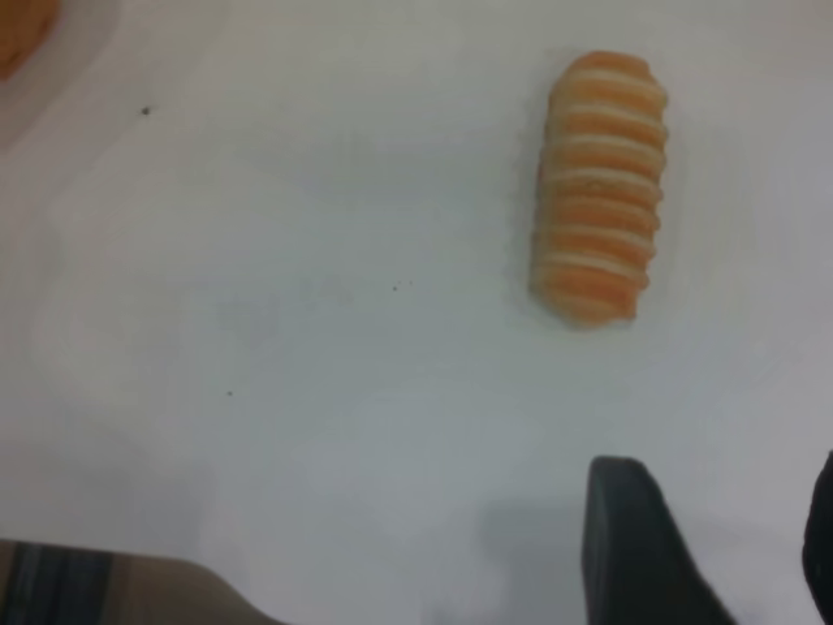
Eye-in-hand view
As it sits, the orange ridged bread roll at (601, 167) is 4.2 centimeters tall.
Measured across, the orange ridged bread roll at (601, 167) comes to 6.1 centimeters.
